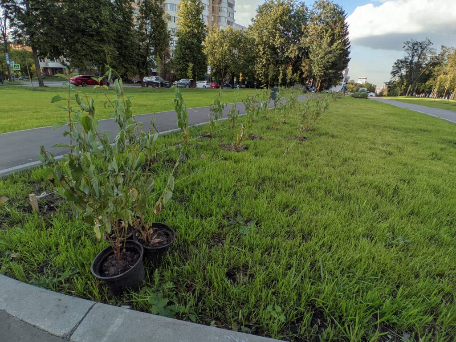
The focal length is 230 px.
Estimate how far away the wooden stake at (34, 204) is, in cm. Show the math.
Opposite edges: (32, 193), (35, 212)
Real size ≈ 19.7 cm
Apparent size = √((35 - 32)² + (212 - 193)²) = 19 px
Distance from the camera = focal length · real size / apparent size = 230 · 19.7 / 19 = 238.5 cm
